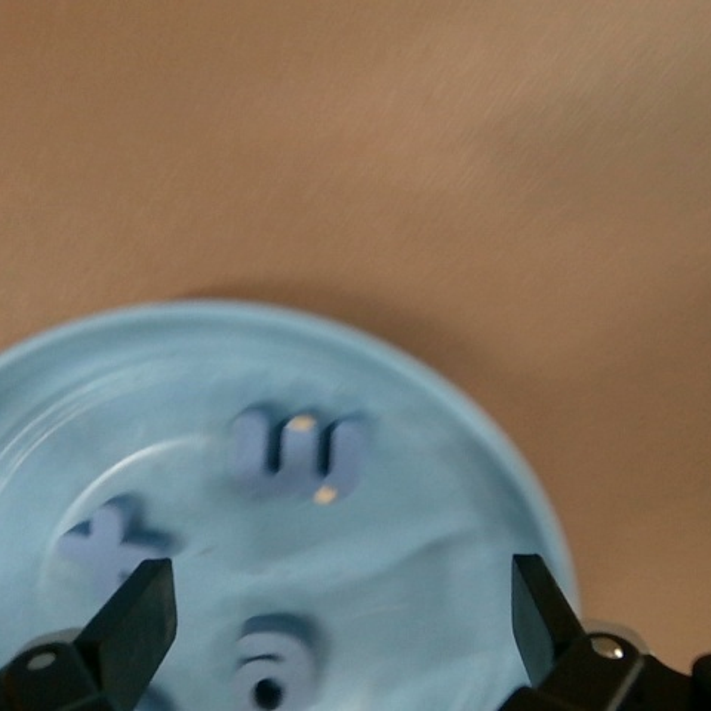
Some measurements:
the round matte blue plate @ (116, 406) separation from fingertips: 8 centimeters
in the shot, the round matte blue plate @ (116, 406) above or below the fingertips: above
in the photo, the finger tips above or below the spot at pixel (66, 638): above
